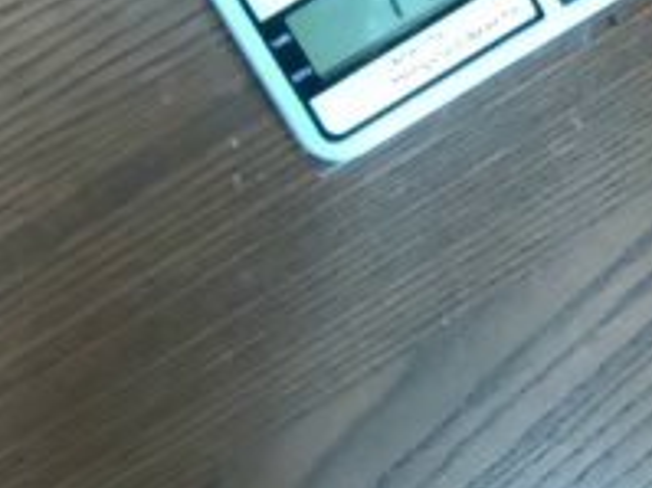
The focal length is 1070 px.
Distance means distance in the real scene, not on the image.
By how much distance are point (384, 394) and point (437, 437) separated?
0.021 metres

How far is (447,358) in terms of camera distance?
0.318m

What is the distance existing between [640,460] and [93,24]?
0.207 meters

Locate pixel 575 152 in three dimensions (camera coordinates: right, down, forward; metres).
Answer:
(0.072, -0.027, 0.308)

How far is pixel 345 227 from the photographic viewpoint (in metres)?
0.309

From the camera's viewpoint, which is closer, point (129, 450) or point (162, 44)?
point (162, 44)

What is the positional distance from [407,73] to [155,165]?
7.6cm

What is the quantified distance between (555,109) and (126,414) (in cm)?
15.3

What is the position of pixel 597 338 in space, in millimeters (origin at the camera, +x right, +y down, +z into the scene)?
(81, 28, 319)

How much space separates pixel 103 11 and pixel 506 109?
0.117m

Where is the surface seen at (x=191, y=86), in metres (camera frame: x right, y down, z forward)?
(-0.038, -0.045, 0.298)

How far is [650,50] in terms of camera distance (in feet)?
0.994

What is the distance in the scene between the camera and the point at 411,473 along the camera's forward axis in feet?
1.065

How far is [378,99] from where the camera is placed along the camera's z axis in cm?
28.6

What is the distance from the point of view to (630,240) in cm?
31.4

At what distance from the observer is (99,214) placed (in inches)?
11.97

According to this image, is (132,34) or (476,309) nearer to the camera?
(132,34)

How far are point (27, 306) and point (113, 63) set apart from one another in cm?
7.4

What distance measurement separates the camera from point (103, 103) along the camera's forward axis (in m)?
0.298

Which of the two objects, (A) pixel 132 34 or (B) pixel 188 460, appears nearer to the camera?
(A) pixel 132 34

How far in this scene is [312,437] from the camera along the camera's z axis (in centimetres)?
32.1
